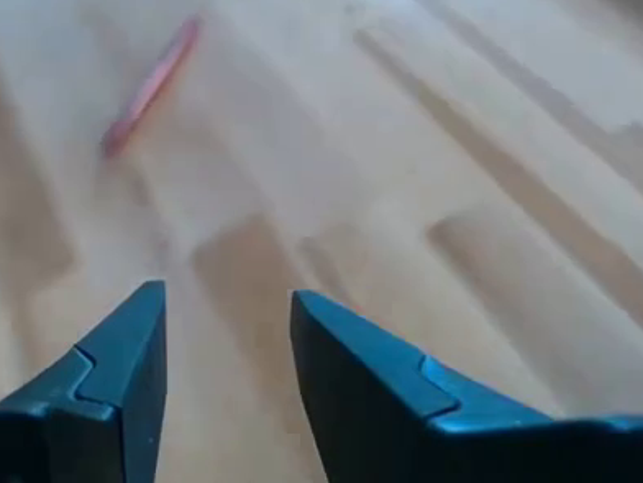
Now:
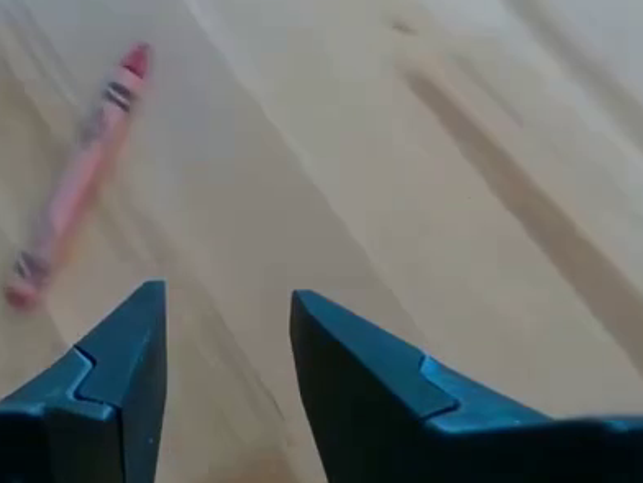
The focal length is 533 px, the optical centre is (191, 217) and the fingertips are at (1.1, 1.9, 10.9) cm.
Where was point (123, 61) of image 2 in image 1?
[184, 26]
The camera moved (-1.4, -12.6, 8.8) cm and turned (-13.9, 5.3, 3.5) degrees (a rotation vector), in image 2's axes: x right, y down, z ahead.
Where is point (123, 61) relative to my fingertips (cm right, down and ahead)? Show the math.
In image 1: (184, 26)
Lens distortion: small
Corrected for the turn = (184, 26) rotated by (13.9, -5.3, -3.5) degrees = (112, -137)
Parallax in y = -137 − 61 = -198 px
Pixels from centre = -137 − 217 = -354 px
Depth = (focal length × move down − pixels from centre × move ahead) / parallax = (533 × (-12.6) − (-354) × 8.8) / (-198) = (-6715.8 − (-3115.2)) / (-198) = -3600.6 / (-198) = 18.2 cm
Right of the camera = (x − centre x) × depth / focal length = (123 − 191) × 18.2 / 533 = -2.3 cm
Down from the camera = (y − centre y) × depth / focal length = (61 − 217) × 18.2 / 533 = -5.3 cm
From the fingertips = (right, down, depth) − fingertips = (-2.3, -5.3, 18.2) − (1.1, 1.9, 10.9) = (-3.4, -7.2, 7.3) cm
Would closing now pinch that exact spot? no
